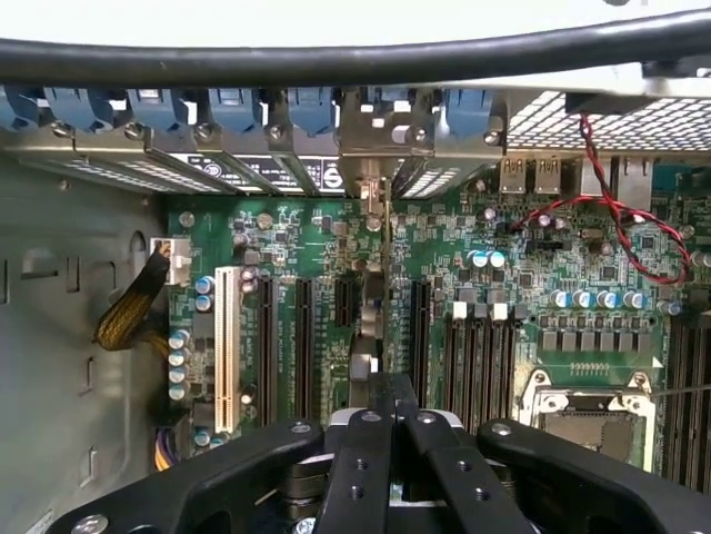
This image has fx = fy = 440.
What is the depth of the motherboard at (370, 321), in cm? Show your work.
True size ≈ 27.5 cm
Opposite edges: (170, 324), (676, 318)
Size in the image = sqrt((676 - 170)^2 + (324 - 318)^2) = 506 px
Distance = focal length * true size / size in the image = 440 * 27.5 / 506 = 23.9 cm
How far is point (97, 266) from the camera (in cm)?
18.5
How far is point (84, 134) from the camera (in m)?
0.121
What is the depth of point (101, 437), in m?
0.191
